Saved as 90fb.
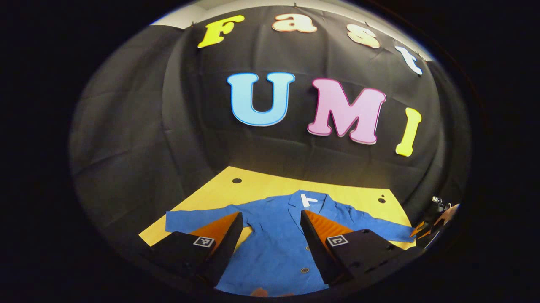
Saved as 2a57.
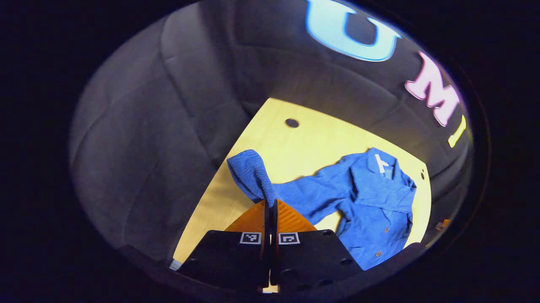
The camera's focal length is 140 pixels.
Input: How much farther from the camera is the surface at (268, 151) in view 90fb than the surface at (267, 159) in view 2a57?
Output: 31.7 centimeters
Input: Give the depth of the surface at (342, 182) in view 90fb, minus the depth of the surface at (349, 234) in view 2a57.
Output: 45.0 centimeters
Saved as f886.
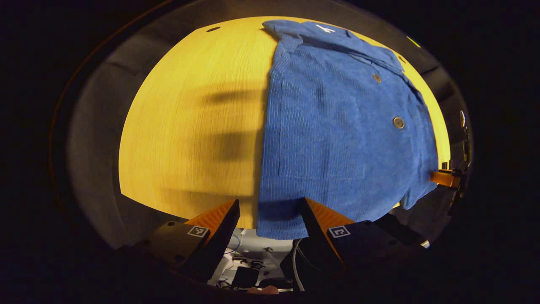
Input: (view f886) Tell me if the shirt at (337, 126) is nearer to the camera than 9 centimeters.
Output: no
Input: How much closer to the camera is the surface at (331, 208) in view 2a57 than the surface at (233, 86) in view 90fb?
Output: 28.7 centimeters
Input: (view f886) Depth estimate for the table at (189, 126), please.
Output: 15.7 centimeters
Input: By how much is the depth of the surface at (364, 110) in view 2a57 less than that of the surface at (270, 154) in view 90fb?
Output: 33.8 centimeters
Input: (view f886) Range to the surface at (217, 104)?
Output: 16.0 centimeters
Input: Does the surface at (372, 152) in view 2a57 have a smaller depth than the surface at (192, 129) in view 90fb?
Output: yes
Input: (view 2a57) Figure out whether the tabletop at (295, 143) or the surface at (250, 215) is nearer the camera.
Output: the surface at (250, 215)
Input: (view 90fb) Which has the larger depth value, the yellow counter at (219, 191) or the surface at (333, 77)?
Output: the yellow counter at (219, 191)
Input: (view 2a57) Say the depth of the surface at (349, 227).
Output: 26.7 centimeters
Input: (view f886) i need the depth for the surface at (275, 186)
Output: 15.0 centimeters
